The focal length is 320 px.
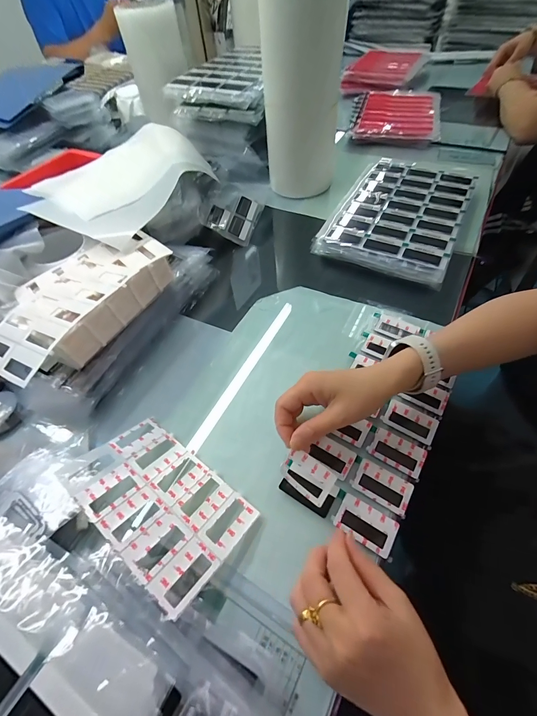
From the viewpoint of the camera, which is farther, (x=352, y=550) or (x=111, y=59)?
(x=111, y=59)

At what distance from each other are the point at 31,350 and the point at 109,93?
0.896m

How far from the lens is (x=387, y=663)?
0.209m

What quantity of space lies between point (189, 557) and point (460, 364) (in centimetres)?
33.0

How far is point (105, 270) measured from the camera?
39.2cm

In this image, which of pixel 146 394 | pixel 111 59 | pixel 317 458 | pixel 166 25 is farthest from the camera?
pixel 111 59

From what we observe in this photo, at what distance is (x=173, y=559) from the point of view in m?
0.278

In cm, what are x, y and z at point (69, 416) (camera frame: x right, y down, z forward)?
(-23.8, 7.0, 38.0)

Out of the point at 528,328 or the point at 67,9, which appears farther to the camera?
the point at 67,9

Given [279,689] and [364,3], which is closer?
[279,689]

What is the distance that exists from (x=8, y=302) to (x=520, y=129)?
115.6 cm

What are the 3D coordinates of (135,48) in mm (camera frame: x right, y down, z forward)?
(-287, -669, 687)

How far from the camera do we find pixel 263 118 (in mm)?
584

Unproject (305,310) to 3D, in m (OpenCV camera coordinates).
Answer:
(0.055, -0.071, 0.474)

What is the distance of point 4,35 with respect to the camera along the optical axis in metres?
1.382

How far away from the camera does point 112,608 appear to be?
24.6 cm

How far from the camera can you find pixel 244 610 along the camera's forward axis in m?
0.279

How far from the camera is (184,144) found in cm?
57.0

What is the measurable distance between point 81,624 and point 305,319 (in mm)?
387

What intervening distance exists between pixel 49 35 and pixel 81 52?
20.8cm

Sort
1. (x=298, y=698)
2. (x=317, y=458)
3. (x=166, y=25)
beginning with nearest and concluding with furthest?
(x=298, y=698)
(x=317, y=458)
(x=166, y=25)

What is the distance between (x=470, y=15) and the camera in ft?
4.458

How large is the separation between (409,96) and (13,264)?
3.397ft
